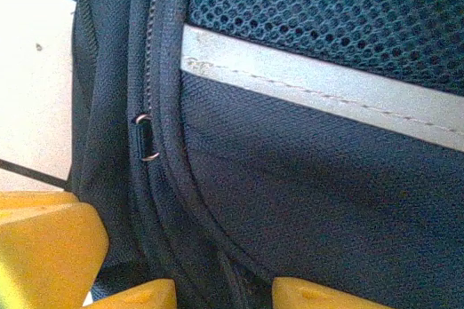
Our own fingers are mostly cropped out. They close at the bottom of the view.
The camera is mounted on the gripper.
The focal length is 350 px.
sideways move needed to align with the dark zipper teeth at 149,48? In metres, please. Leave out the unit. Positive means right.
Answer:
-0.021
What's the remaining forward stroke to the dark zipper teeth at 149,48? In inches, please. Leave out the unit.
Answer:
1.3
